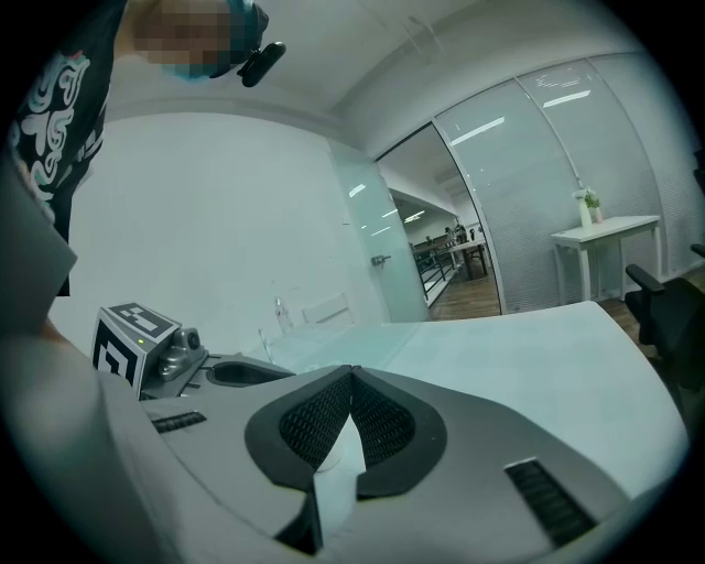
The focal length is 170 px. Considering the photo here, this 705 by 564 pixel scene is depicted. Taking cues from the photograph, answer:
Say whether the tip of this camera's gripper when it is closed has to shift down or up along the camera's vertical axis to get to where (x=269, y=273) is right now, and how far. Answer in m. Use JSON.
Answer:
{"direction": "up", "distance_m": 0.095}

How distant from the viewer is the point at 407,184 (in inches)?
95.54

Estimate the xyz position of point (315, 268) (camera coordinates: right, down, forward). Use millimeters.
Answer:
(-248, -87, 1104)

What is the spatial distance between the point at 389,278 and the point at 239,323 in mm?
1207

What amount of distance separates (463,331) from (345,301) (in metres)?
0.920

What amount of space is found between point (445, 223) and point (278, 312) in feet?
11.232

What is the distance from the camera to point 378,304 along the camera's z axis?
1.454 m

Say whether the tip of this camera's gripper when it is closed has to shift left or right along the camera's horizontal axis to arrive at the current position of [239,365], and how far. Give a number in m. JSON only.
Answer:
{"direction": "left", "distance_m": 0.125}

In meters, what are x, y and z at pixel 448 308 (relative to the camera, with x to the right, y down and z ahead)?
(1.390, 0.402, 2.187)

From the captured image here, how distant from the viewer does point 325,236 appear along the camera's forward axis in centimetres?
120.9

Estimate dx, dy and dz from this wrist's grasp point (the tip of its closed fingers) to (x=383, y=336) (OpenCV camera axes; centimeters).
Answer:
(10.2, 11.4, 37.5)

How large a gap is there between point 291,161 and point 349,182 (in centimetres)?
55.7

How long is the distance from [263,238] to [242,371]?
912 millimetres

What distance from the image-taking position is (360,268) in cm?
138.8

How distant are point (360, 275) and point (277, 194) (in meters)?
0.877

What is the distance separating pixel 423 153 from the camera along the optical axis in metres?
1.867

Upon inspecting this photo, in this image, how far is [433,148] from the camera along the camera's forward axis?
1.745 meters

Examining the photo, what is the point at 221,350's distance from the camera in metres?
0.653

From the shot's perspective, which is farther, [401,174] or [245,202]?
[401,174]

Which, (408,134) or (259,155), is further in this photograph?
(408,134)

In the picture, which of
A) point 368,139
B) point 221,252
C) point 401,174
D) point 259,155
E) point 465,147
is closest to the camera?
point 221,252

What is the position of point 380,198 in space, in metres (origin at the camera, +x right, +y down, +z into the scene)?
(0.313, -0.914, 1.723)

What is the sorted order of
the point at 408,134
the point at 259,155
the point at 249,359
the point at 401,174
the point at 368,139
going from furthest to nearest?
the point at 401,174
the point at 368,139
the point at 408,134
the point at 259,155
the point at 249,359

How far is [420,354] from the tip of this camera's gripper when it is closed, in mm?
289

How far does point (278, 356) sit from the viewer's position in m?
0.572

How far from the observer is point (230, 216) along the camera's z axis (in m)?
0.784

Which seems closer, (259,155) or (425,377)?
(425,377)
